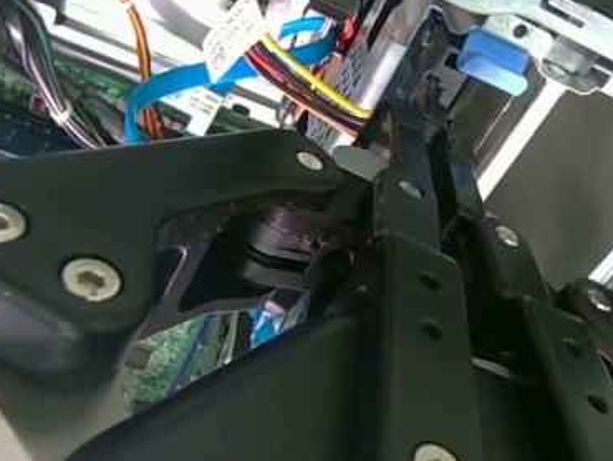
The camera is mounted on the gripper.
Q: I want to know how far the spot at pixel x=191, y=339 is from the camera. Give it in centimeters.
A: 42.0 centimeters
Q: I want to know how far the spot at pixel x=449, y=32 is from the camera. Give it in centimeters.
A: 15.3 centimeters
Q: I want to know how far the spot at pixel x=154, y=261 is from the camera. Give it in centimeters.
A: 7.9 centimeters
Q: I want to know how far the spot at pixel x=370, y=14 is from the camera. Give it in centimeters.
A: 20.2 centimeters
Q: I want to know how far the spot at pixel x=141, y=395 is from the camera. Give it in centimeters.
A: 46.0 centimeters
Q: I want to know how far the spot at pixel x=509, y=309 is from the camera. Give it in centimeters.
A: 10.3 centimeters
